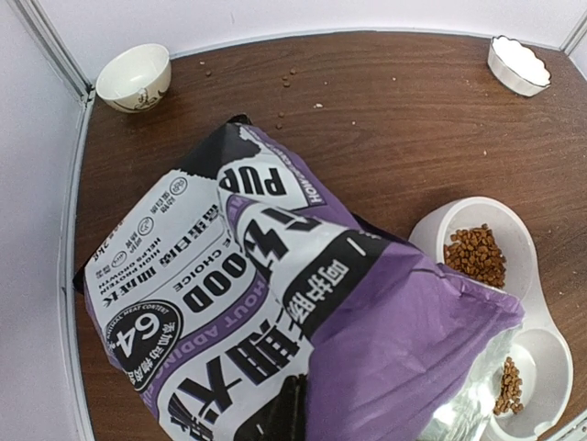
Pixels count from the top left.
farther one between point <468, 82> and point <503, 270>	point <468, 82>
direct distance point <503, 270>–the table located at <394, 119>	24.7 centimeters
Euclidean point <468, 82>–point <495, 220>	28.1 centimeters
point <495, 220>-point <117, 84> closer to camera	point <495, 220>
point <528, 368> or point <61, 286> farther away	point <61, 286>
